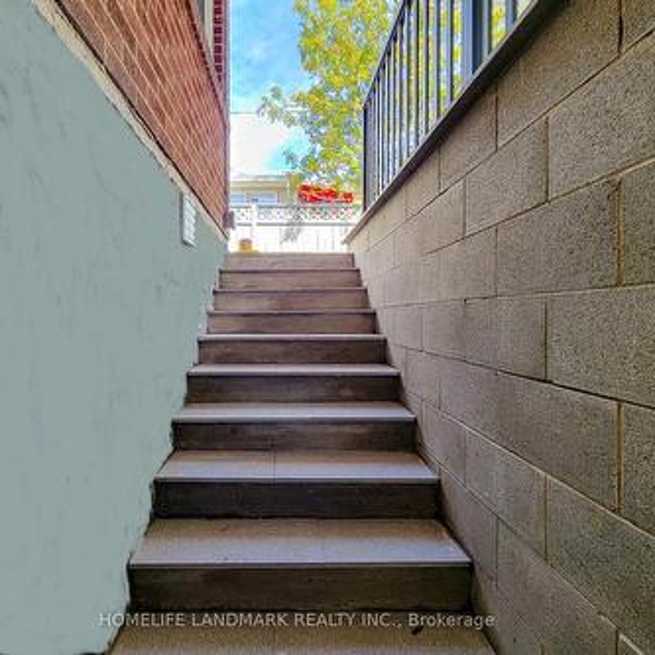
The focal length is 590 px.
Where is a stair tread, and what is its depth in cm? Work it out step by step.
Location: (299, 543)
Opposite edges: (142, 543), (461, 547)
Apparent size = √((461 − 142)² + (547 − 543)²) = 319 px
Physical size ≈ 105.1 cm
Distance from the camera = focal length × physical size / apparent size = 590 × 105.1 / 319 = 194.4 cm
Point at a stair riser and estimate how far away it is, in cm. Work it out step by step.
Location: (303, 587)
Opposite edges: (130, 587), (469, 587)
Apparent size = 469 − 130 = 339 px
Physical size ≈ 104.7 cm
Distance from the camera = focal length × physical size / apparent size = 590 × 104.7 / 339 = 182.2 cm
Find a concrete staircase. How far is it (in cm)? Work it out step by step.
Location: (296, 459)
Opposite edges: (280, 254), (307, 608)
Apparent size = √((307 − 280)² + (608 − 254)²) = 355 px
Physical size ≈ 130.0 cm
Distance from the camera = focal length × physical size / apparent size = 590 × 130.0 / 355 = 216.1 cm
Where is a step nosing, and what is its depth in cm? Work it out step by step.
Location: (303, 565)
Opposite edges: (130, 565), (469, 561)
Apparent size = √((469 − 130)² + (565 − 561)²) = 339 px
Physical size ≈ 105.2 cm
Distance from the camera = focal length × physical size / apparent size = 590 × 105.2 / 339 = 183.1 cm
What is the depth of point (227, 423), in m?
2.405
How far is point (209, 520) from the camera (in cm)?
210.5
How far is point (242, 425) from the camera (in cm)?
240.3
